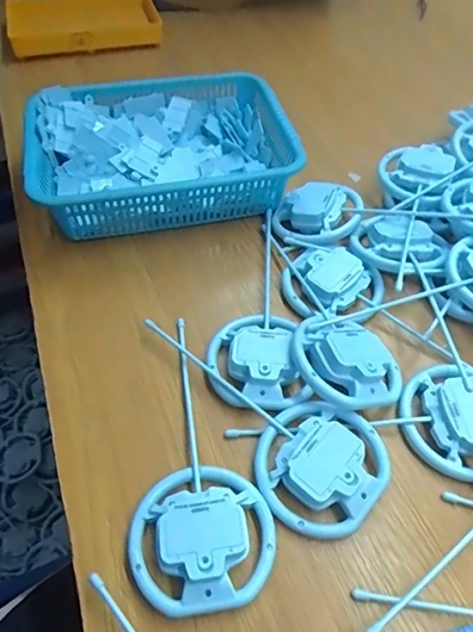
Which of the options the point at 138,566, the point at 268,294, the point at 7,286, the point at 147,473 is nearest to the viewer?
the point at 138,566

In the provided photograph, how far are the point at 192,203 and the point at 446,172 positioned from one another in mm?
298

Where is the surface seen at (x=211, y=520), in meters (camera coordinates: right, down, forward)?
(-0.017, 0.146, 0.348)

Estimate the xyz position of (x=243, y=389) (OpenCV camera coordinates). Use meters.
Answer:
(0.006, 0.064, 0.425)

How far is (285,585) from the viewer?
0.348 metres

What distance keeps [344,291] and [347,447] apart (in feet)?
0.557

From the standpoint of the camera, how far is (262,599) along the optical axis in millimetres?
341

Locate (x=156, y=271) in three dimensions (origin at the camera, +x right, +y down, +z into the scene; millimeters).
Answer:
(-95, -52, 577)

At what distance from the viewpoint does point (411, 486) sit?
400mm

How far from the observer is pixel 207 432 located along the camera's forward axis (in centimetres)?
41.9

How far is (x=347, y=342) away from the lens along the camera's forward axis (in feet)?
1.399

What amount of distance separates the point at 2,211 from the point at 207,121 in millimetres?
649

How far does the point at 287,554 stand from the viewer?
0.362 m

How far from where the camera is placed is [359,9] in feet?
3.305

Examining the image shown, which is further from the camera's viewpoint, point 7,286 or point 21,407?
point 7,286

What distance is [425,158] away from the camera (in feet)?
1.907

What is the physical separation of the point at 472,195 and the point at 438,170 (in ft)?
0.250

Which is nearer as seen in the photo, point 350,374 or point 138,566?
point 138,566

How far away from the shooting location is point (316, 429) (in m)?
0.390

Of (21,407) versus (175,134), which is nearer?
(175,134)

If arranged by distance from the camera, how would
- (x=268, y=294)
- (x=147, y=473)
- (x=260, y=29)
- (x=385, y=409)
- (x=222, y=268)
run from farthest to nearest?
(x=260, y=29) → (x=222, y=268) → (x=268, y=294) → (x=385, y=409) → (x=147, y=473)

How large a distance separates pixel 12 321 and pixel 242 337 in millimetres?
1082

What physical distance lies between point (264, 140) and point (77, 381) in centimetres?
36.8
